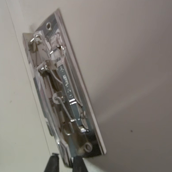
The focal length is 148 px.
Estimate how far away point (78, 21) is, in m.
0.099
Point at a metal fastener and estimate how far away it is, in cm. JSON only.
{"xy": [62, 89], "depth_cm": 10.7}
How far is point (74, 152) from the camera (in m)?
0.104
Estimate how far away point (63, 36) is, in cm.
10.5
